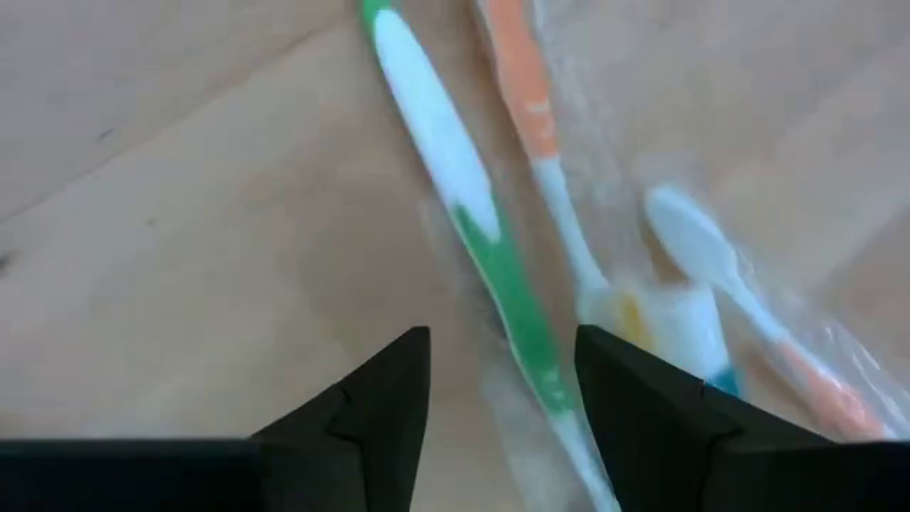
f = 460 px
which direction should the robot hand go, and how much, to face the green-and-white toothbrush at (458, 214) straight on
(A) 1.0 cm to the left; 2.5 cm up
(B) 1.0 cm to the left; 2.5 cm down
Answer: A
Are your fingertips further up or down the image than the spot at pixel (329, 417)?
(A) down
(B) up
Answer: B
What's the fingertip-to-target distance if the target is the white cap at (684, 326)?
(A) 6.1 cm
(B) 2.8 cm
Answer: A
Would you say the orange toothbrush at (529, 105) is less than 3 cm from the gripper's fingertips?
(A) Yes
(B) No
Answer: B
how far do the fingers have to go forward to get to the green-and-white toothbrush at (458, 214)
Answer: 2.2 cm
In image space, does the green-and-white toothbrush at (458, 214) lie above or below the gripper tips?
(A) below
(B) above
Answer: B
